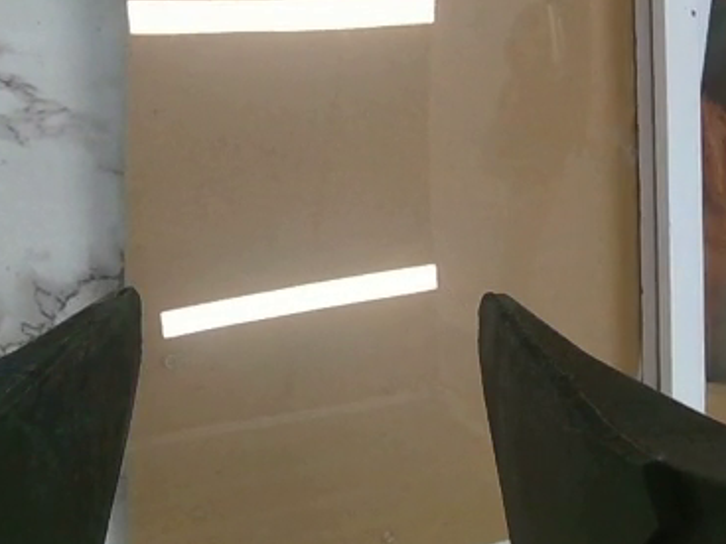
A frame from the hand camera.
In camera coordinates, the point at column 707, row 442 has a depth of 3 in.
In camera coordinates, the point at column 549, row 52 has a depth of 12 in.
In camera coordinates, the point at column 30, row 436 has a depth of 4 in.
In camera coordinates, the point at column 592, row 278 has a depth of 13 in.
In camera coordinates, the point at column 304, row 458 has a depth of 11 in.
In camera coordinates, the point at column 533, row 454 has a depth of 4 in.
